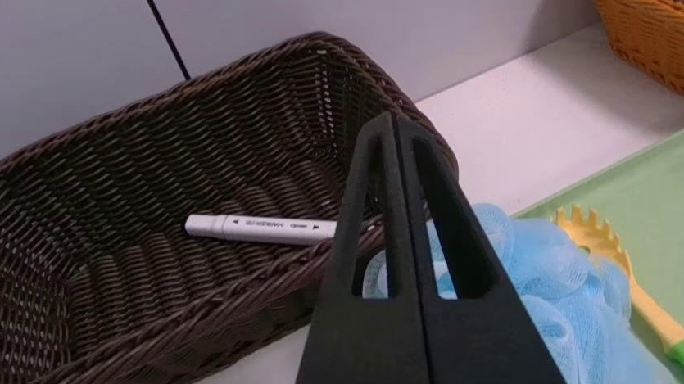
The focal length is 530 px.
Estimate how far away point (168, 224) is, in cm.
41.7
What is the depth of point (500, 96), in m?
0.462
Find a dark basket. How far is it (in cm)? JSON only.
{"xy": [71, 282], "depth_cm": 39.0}
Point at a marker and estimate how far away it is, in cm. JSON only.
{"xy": [260, 228], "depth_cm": 37.6}
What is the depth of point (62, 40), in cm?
33.7
